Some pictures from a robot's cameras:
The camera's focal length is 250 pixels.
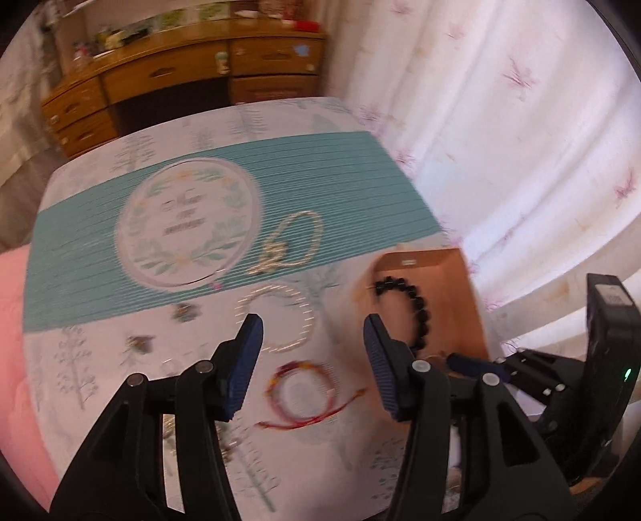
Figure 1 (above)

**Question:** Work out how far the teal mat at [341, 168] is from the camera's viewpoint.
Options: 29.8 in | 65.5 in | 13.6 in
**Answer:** 13.6 in

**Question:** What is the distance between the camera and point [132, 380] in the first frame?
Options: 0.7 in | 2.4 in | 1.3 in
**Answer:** 2.4 in

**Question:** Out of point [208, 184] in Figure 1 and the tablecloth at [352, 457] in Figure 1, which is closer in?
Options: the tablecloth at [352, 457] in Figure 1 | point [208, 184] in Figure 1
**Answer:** the tablecloth at [352, 457] in Figure 1

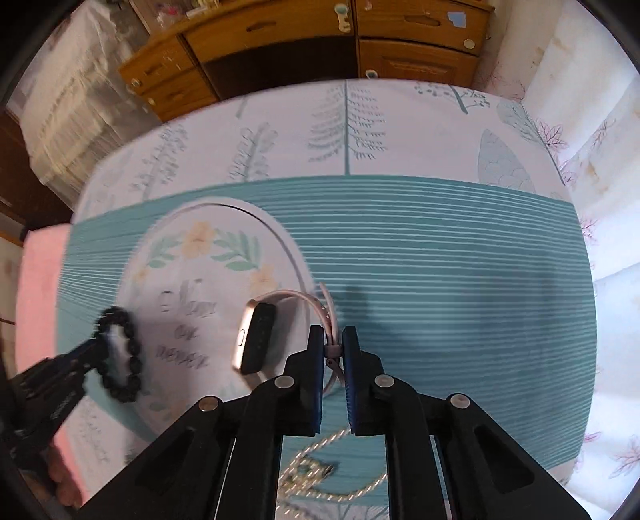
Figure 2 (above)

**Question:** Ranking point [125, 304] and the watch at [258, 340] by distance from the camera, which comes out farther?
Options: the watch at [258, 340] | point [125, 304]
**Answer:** point [125, 304]

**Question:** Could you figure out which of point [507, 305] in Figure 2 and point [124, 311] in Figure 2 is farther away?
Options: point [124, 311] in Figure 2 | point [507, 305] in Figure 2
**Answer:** point [124, 311] in Figure 2

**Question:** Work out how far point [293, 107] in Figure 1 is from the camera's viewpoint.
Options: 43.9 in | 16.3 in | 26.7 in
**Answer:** 16.3 in

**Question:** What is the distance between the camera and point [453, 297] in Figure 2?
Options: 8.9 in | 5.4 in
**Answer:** 5.4 in

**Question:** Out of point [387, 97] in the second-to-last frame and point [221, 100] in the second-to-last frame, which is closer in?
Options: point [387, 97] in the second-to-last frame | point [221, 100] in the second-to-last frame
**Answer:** point [387, 97] in the second-to-last frame

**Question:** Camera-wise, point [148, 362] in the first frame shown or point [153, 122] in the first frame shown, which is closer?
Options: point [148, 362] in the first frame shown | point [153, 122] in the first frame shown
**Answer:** point [148, 362] in the first frame shown

